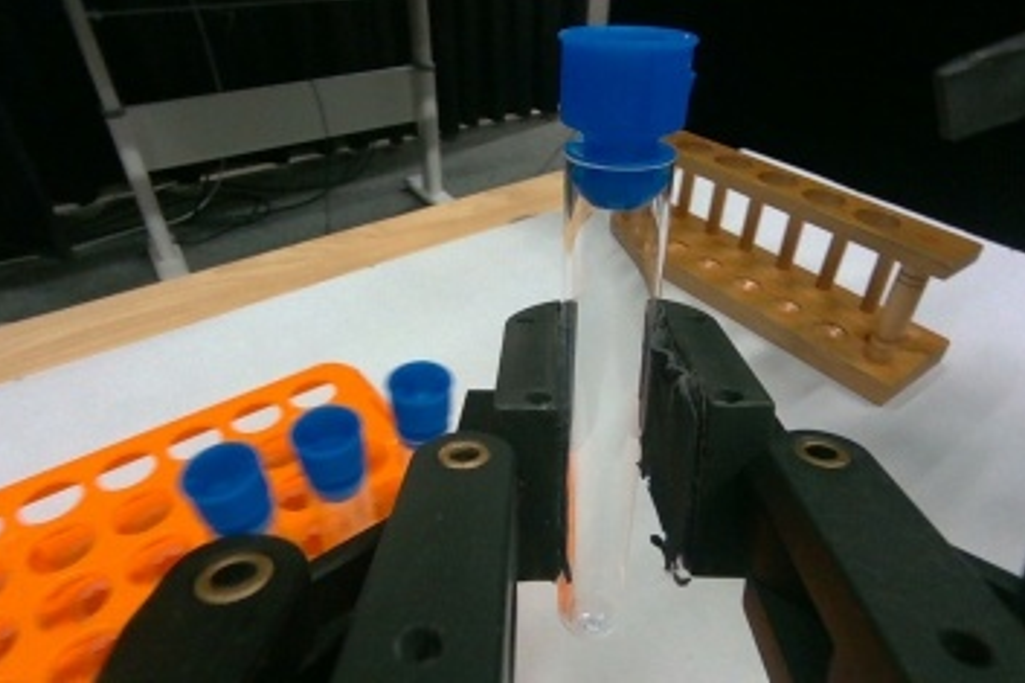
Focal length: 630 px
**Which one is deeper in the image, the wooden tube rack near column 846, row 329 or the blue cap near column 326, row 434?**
The wooden tube rack is deeper.

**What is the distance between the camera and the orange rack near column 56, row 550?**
The camera is 19.3 cm from the orange rack near column 56, row 550.

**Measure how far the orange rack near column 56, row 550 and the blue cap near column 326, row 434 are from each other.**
roughly 12.3 cm

